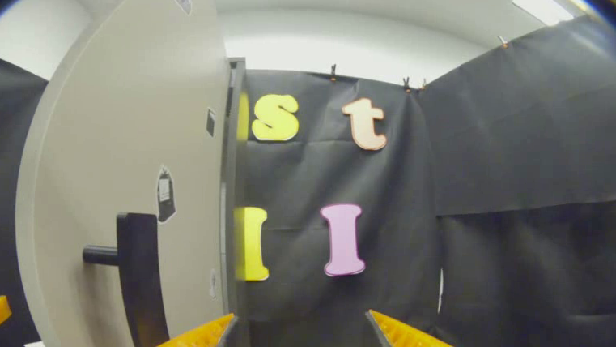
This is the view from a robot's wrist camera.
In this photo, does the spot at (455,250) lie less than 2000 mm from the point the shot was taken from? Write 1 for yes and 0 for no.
1
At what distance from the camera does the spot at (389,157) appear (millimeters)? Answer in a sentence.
The range from the camera to the spot at (389,157) is 1048 mm.
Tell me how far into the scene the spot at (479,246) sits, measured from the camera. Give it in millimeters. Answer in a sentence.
The distance between the lens and the spot at (479,246) is 753 mm.
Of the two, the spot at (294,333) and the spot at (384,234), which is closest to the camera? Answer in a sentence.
Of the spot at (294,333) and the spot at (384,234), nearest the camera position is the spot at (294,333).
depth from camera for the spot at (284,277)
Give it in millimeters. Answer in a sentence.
The image puts the spot at (284,277) at a depth of 840 mm.
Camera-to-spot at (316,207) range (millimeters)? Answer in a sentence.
The estimated depth of the spot at (316,207) from the camera is 956 mm.
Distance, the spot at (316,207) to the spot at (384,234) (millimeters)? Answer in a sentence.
The spot at (316,207) and the spot at (384,234) are 292 mm apart.
